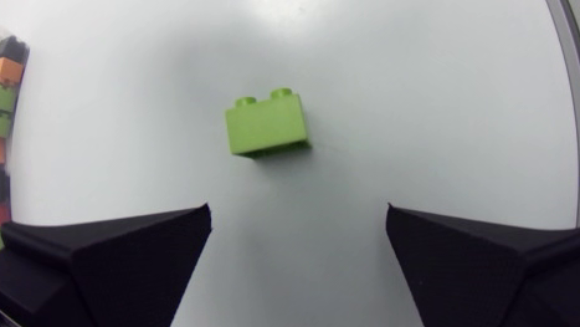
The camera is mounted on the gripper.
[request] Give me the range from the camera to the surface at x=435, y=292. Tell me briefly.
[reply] Depth: 69 mm.
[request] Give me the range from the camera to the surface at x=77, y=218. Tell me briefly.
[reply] Depth: 161 mm.
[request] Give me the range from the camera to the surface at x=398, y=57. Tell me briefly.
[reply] Depth: 135 mm.
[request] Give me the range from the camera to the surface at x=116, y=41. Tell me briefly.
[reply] Depth: 162 mm.
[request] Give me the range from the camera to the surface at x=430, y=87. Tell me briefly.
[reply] Depth: 132 mm.
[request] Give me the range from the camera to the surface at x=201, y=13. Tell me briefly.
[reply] Depth: 152 mm.
